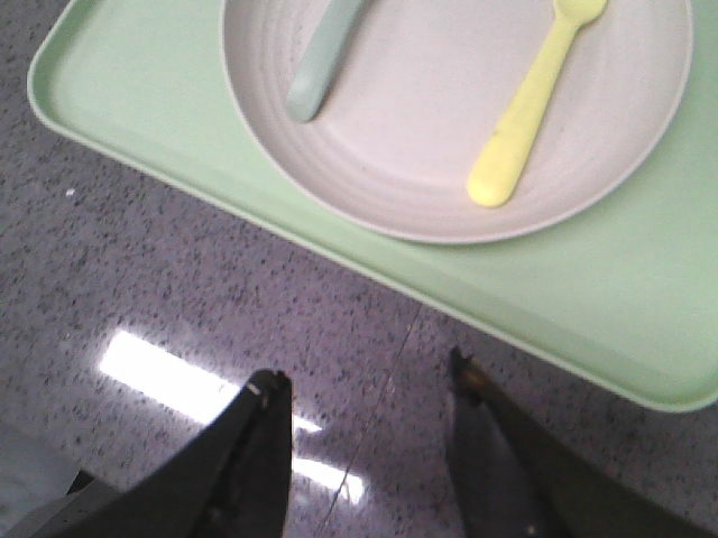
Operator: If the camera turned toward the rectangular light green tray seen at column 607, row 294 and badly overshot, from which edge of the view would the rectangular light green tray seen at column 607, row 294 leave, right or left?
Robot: Left
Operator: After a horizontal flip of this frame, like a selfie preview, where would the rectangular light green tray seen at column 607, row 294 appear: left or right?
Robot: Left
